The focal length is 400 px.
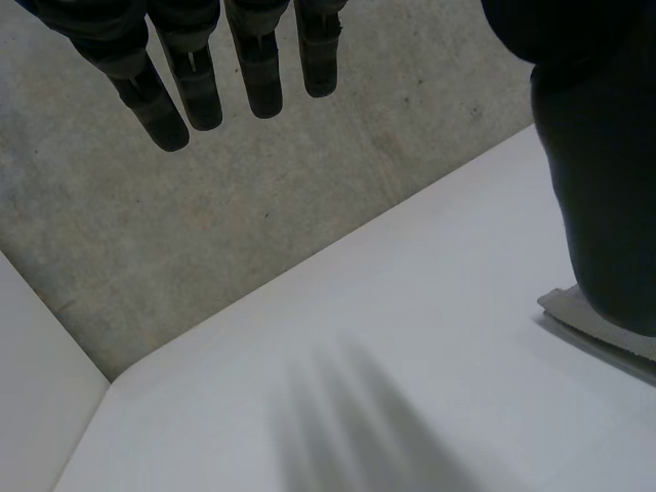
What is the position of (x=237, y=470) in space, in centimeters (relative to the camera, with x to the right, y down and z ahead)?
(-6.7, 16.2, 29.2)

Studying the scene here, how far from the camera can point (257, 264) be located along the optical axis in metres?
0.682

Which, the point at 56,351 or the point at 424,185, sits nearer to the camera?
the point at 56,351

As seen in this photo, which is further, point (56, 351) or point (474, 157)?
point (474, 157)

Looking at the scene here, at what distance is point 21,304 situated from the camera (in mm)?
548

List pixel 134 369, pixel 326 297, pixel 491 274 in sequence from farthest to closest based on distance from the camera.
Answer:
pixel 134 369
pixel 326 297
pixel 491 274

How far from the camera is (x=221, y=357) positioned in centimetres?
49.5

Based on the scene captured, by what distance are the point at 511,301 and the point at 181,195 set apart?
0.509 metres

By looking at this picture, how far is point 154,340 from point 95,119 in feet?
1.164

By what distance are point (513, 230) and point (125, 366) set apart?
61.5 centimetres

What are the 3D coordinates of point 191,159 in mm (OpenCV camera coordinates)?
(-215, -141, 626)

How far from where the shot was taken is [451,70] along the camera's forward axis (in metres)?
0.702

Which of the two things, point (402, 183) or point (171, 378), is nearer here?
point (171, 378)

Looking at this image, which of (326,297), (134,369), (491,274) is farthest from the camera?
(134,369)

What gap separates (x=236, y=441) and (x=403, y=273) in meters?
0.240

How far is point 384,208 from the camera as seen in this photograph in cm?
71.9

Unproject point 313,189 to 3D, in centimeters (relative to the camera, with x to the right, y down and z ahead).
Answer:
(-2.7, -10.2, 68.2)

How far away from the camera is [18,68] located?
55.2cm

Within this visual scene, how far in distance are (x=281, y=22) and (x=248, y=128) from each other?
0.171 metres

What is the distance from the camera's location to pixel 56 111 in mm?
571

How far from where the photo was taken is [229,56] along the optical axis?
611mm

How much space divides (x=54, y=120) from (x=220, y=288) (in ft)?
1.130

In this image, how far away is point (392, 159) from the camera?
706 millimetres
